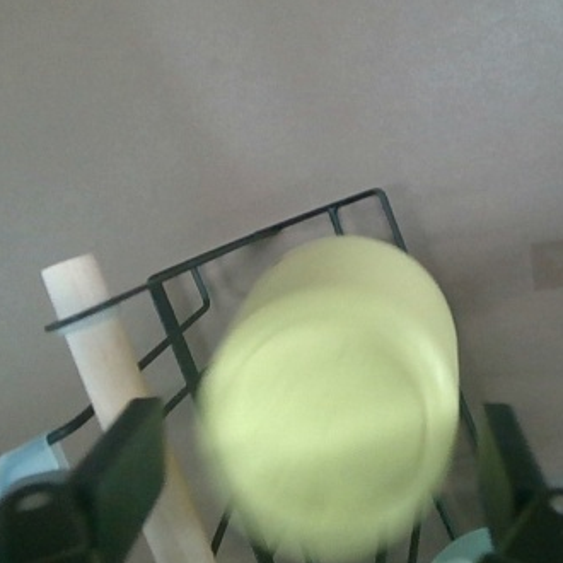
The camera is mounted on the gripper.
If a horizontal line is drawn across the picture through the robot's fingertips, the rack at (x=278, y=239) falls above it.
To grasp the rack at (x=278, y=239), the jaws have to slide left.
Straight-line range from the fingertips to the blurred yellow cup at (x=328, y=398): 0.9 cm.
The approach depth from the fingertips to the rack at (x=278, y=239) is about 17.8 cm.
